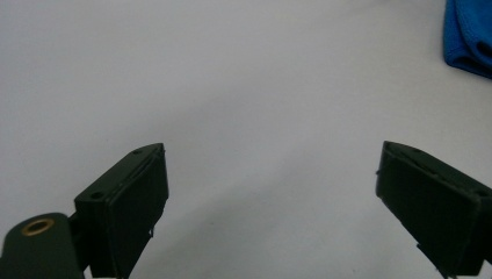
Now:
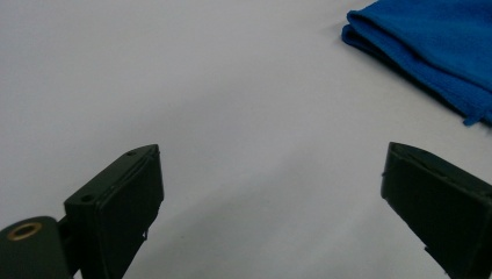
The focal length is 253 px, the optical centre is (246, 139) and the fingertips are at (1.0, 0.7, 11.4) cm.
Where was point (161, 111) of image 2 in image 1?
[169, 112]
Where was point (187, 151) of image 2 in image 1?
[193, 152]
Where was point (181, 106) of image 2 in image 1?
[188, 108]
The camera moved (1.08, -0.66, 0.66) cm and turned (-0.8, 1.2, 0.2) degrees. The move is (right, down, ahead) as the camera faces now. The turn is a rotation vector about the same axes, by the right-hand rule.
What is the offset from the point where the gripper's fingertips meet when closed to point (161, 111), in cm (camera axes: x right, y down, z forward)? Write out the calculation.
In image 1: (169, 112)
Lens distortion: small
Without the rotation = (169, 112) rotated by (0.8, -1.2, -0.2) degrees = (163, 109)
Shift in x = 163 - 161 = 2 px, too small to triangulate
Depth by eye ≈ 16.9 cm
Right of the camera = (x - centre x) × depth / focal length = (161 - 246) × 16.9 / 253 = -5.7 cm
Down from the camera = (y - centre y) × depth / focal length = (111 - 139) × 16.9 / 253 = -1.9 cm
From the fingertips = (right, down, depth) - fingertips = (-5.7, -1.9, 16.9) - (1.0, 0.7, 11.4) = (-6.7, -2.6, 5.5) cm
If I closed now, would that point be between the fingertips? no
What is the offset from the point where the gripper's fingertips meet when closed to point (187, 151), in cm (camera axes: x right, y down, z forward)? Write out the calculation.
In image 1: (193, 152)
Lens distortion: small
Without the rotation = (193, 152) rotated by (0.8, -1.2, -0.2) degrees = (188, 149)
Shift in y = 149 - 151 = -2 px, too small to triangulate
Depth by eye ≈ 15.4 cm
Right of the camera = (x - centre x) × depth / focal length = (187 - 246) × 15.4 / 253 = -3.6 cm
Down from the camera = (y - centre y) × depth / focal length = (151 - 139) × 15.4 / 253 = 0.7 cm
From the fingertips = (right, down, depth) - fingertips = (-3.6, 0.7, 15.4) - (1.0, 0.7, 11.4) = (-4.6, 0.0, 4.0) cm
If I closed now, would that point be between the fingertips? no
